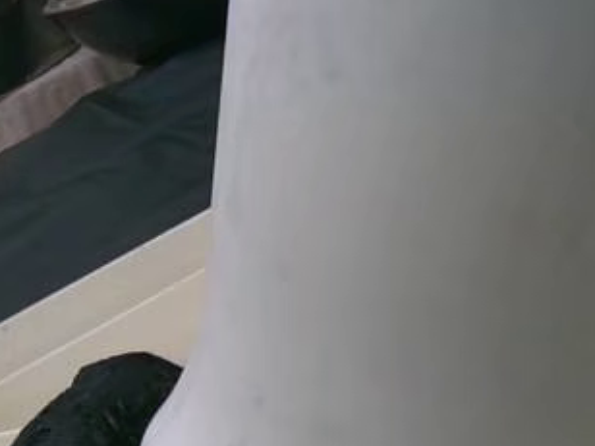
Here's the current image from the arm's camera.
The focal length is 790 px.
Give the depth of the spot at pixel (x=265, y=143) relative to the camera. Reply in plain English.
The z-distance from the camera to the spot at pixel (x=265, y=143) is 2.4 inches.
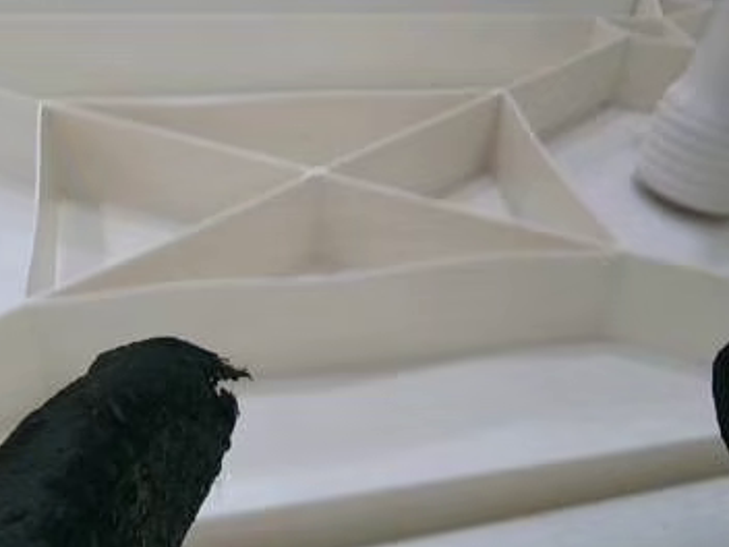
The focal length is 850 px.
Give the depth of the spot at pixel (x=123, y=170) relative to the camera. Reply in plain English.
The z-distance from the camera to the spot at pixel (x=123, y=170) is 10.7 inches.
